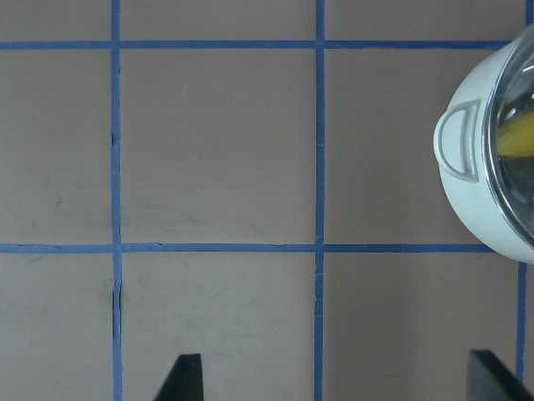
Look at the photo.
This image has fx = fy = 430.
The axial distance from the jaws to the pot near (481, 214) is 24.8cm.
To bring the tool in line with the pot near (481, 214), nudge it right.
